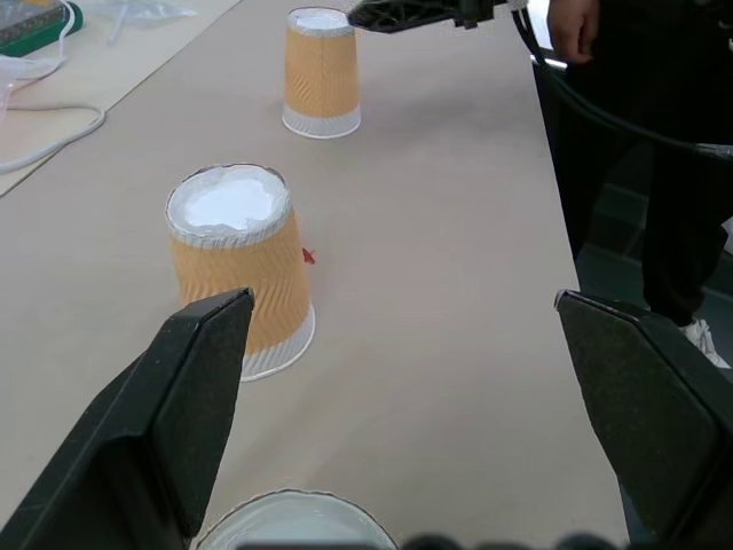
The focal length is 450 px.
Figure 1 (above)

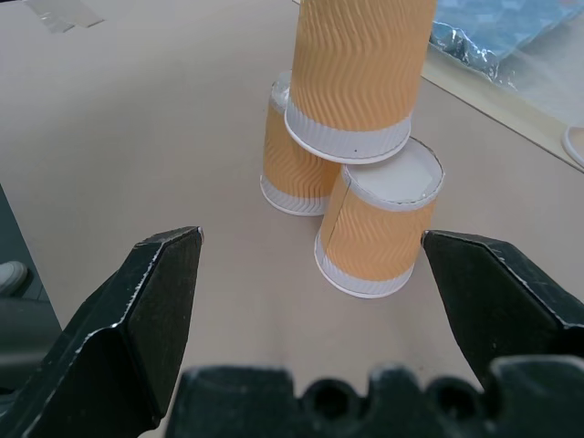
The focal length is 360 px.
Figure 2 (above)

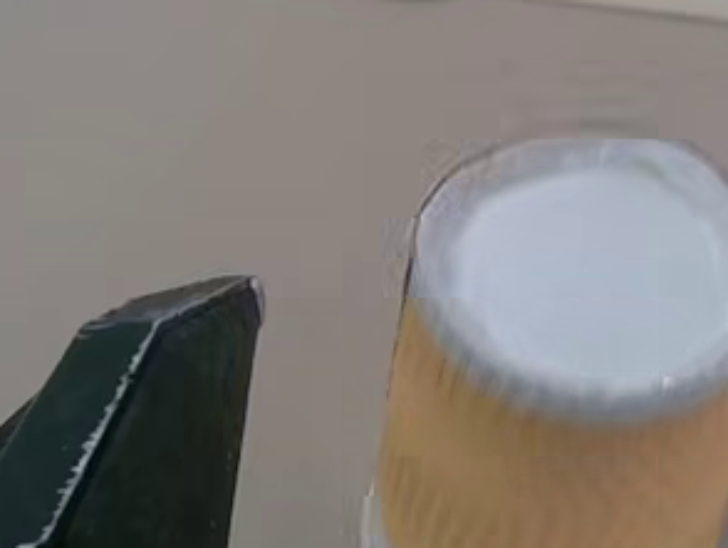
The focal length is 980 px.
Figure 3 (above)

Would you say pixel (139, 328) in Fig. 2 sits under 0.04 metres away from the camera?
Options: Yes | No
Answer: No
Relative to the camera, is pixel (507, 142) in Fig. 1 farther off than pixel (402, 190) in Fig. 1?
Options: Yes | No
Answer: Yes
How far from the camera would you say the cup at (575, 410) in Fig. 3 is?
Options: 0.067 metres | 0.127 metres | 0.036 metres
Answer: 0.127 metres
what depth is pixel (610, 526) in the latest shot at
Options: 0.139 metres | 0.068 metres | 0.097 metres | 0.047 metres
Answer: 0.139 metres
